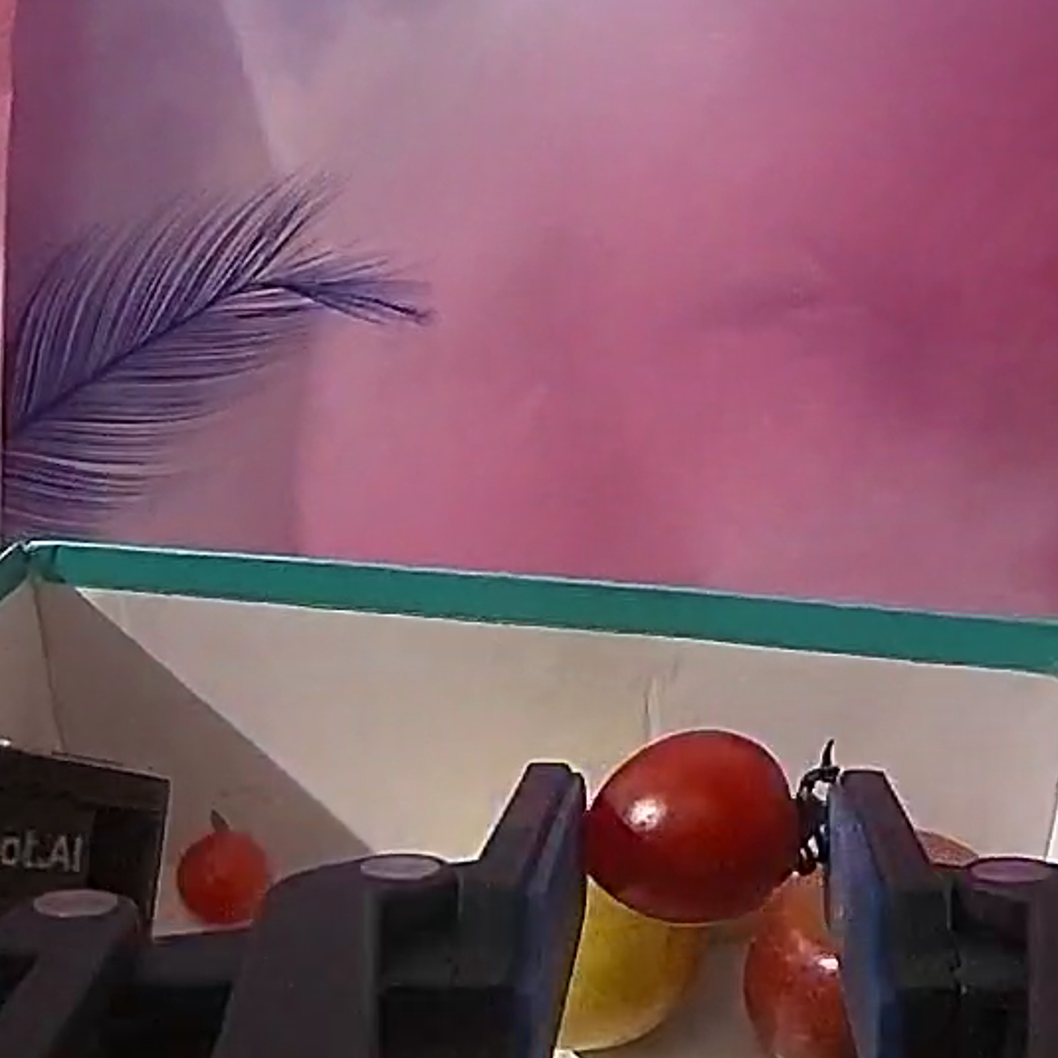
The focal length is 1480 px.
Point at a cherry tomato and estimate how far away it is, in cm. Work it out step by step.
Location: (694, 825)
Endpoints: (693, 730), (693, 924)
Apparent span = 924 − 730 = 194 px
Physical span ≈ 1.9 cm
Depth = focal length × physical span ÷ apparent span = 1480 × 1.9 ÷ 194 = 14.5 cm
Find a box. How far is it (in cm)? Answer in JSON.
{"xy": [331, 708], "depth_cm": 38.3}
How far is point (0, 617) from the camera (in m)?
0.365
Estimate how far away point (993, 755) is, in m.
0.360
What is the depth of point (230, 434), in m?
0.453
